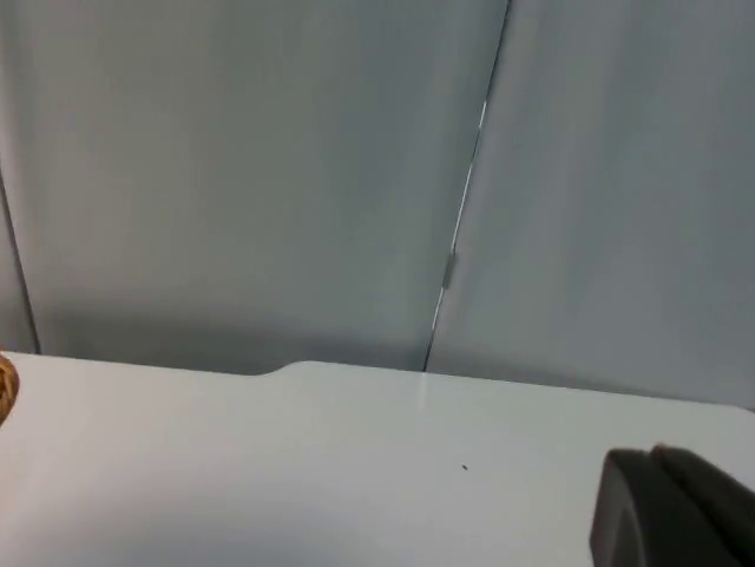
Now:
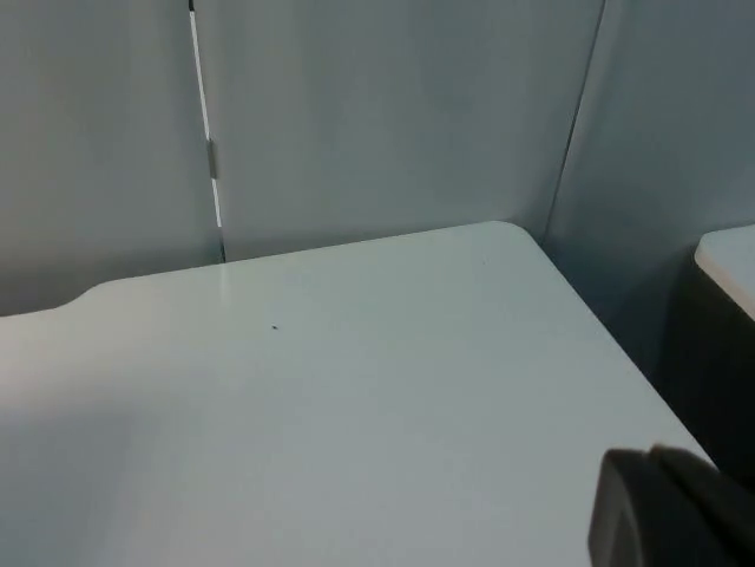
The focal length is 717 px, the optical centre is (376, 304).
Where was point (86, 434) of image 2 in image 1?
[250, 534]
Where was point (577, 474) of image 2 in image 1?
out of view
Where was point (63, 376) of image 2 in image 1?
[243, 457]
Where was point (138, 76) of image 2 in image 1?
[404, 178]
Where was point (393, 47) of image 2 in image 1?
[684, 205]
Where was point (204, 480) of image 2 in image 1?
out of view
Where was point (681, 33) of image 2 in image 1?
out of view
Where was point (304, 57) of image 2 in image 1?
[582, 194]
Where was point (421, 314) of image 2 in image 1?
hidden
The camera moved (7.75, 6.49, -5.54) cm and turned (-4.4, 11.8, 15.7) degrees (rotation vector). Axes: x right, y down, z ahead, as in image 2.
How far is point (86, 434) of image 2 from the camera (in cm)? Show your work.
Same point in image 1: (250, 534)
Lens distortion: small
Without the rotation = (250, 534) rotated by (4.4, -11.8, -15.7) degrees = (160, 531)
Shift in y = 531 − 434 = 97 px
Pixels from centre = 531 − 304 = 227 px
Depth = (focal length × move down − pixels from centre × move ahead) / shift = (717 × 6.49 − 227 × (-5.54)) / 97 = (4653.33 − (-1257.58)) / 97 = 5910.91 / 97 = 60.9 cm
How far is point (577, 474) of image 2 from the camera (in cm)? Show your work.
Same point in image 1: out of view, so can't triangulate
Depth by eye ≈ 59.2 cm
